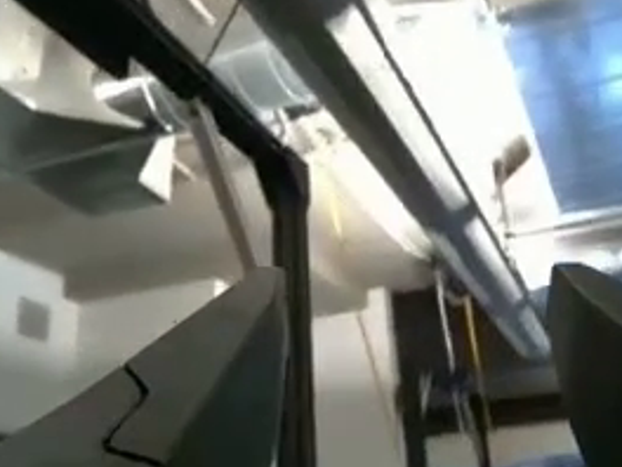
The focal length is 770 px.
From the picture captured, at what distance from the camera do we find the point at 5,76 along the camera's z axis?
2.404 metres

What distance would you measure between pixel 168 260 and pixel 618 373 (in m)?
4.288

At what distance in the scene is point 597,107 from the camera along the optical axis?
2271mm

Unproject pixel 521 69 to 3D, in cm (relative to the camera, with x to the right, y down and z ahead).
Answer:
(59.8, -46.4, 211.0)

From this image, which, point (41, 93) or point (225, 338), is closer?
point (225, 338)

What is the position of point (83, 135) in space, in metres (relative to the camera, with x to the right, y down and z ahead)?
(-0.783, -0.344, 2.699)

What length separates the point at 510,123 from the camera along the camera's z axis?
8.617 feet

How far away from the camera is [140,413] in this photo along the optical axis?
68 mm

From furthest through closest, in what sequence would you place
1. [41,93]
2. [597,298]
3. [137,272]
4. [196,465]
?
[137,272]
[41,93]
[597,298]
[196,465]

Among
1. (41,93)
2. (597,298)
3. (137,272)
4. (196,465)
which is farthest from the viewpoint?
(137,272)

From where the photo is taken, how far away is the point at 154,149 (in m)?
2.790

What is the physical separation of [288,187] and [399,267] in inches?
136.25

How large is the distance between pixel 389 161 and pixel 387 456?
105.63 inches

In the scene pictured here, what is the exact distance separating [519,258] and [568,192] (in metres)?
0.931

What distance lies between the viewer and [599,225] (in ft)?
11.929

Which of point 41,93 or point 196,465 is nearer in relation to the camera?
point 196,465

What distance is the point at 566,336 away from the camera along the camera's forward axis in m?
0.105

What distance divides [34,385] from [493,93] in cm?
306.3

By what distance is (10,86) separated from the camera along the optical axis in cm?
241.9

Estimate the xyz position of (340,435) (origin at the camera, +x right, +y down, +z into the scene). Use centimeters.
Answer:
(17.4, 111.0, 435.0)

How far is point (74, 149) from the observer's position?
9.105ft

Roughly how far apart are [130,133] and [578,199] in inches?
66.78

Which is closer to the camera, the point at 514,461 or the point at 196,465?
the point at 196,465
